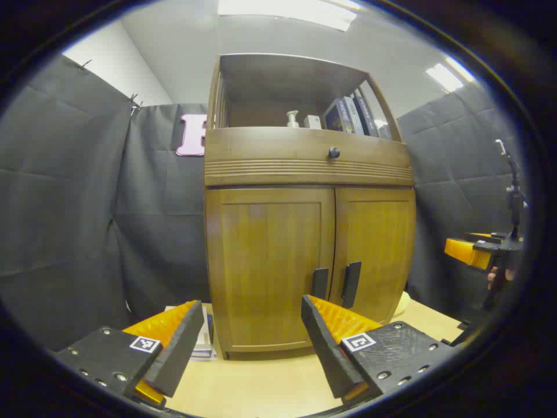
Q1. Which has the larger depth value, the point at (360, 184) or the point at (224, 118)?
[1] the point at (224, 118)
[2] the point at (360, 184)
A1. 1

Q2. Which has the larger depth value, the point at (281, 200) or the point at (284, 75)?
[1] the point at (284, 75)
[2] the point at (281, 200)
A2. 1

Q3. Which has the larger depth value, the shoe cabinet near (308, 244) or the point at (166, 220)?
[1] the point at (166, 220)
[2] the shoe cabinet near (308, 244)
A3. 1

